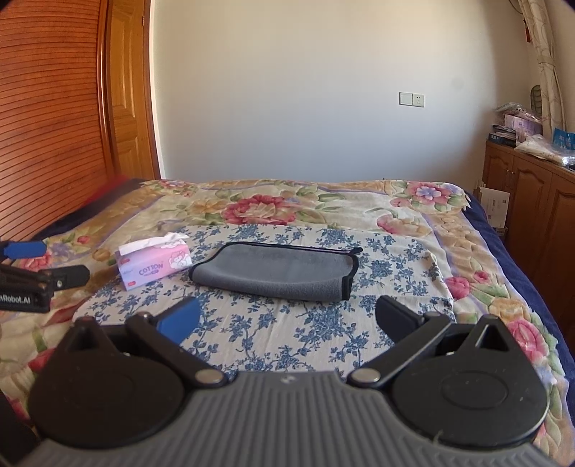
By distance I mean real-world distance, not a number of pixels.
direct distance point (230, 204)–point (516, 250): 1459 millimeters
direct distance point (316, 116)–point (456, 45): 1116 millimeters
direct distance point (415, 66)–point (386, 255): 1456 millimeters
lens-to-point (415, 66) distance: 1286 millimeters
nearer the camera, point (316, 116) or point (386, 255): point (386, 255)
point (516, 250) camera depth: 1048 millimeters
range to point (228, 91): 1617 millimeters
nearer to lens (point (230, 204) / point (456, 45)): point (230, 204)
